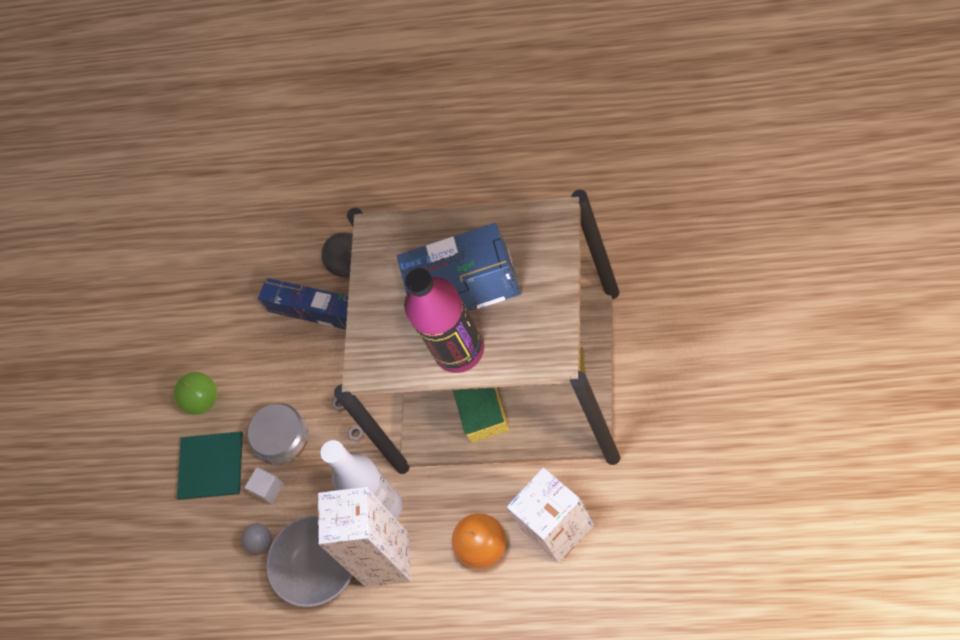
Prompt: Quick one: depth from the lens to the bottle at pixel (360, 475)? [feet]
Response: About 6.8 feet.

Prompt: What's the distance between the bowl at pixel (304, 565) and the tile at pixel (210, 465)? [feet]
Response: About 0.7 feet.

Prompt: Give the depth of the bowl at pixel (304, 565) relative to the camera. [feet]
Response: About 7.3 feet.

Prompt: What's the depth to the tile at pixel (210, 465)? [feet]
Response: About 7.6 feet.

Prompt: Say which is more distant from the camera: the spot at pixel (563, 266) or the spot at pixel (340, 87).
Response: The spot at pixel (340, 87).

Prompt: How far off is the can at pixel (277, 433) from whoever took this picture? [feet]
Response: About 7.5 feet.

